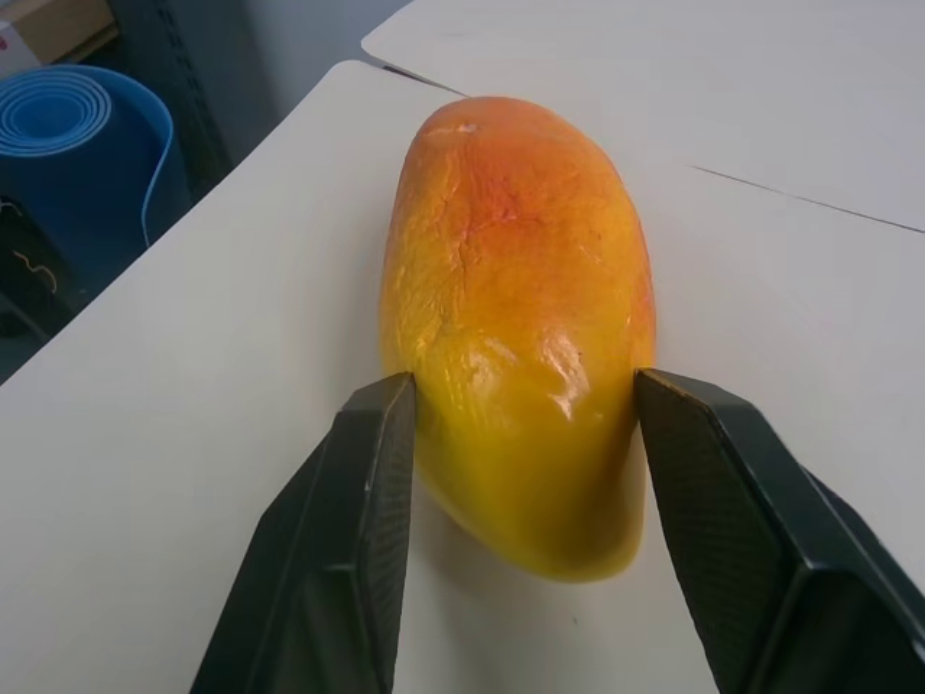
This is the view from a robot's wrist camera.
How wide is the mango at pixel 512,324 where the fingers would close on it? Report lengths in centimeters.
About 5.0 centimeters across.
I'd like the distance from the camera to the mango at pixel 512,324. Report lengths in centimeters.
The depth is 9.0 centimeters.
